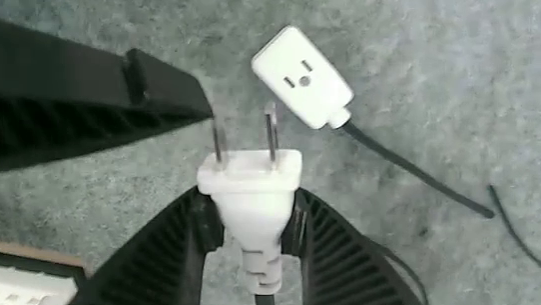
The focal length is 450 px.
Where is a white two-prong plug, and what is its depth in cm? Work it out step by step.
Position in the image: (251, 185)
Endpoints: (221, 221), (300, 181)
Span in pixels = √((300 − 221)² + (221 − 181)²) = 89 px
True span ≈ 2.3 cm
Depth = focal length × true span / span in pixels = 450 × 2.3 / 89 = 11.6 cm
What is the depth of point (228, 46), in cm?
23.6
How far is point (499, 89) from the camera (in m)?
0.268
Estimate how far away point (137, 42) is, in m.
0.229
